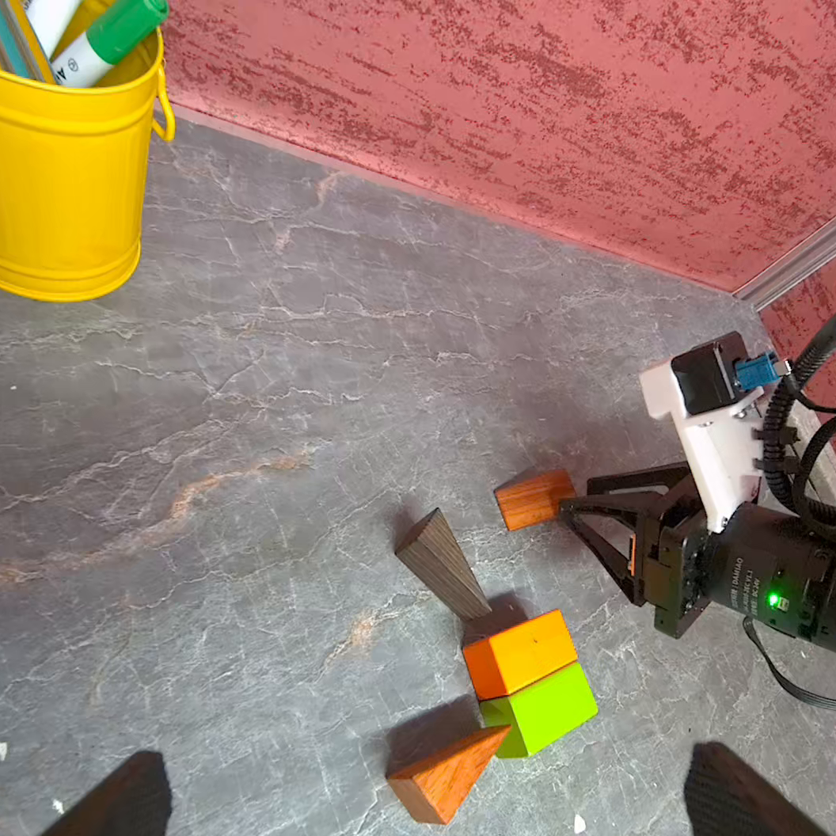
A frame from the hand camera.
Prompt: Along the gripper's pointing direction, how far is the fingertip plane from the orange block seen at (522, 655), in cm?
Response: About 16.5 centimeters, forward only.

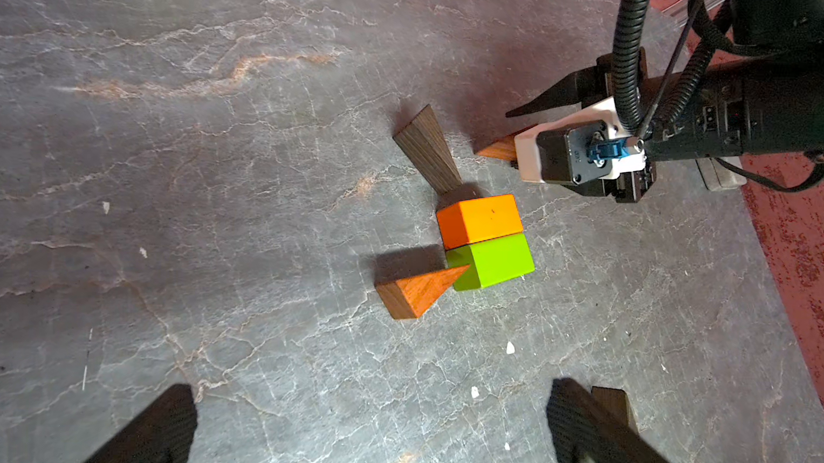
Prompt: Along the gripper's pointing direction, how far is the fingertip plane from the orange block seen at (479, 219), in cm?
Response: About 17.3 centimeters, forward only.

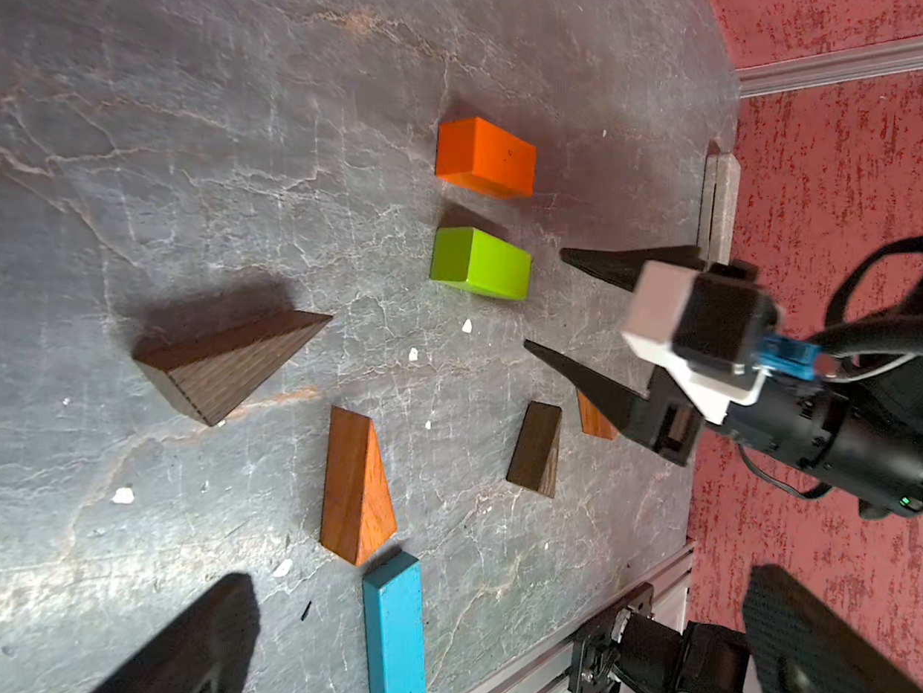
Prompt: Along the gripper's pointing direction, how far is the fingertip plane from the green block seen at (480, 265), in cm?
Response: About 20.3 centimeters, forward only.

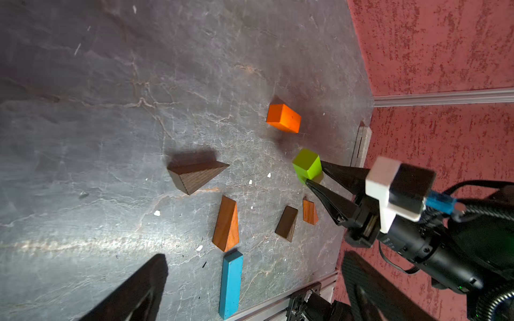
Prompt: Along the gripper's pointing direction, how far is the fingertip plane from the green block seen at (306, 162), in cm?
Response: About 17.1 centimeters, forward only.

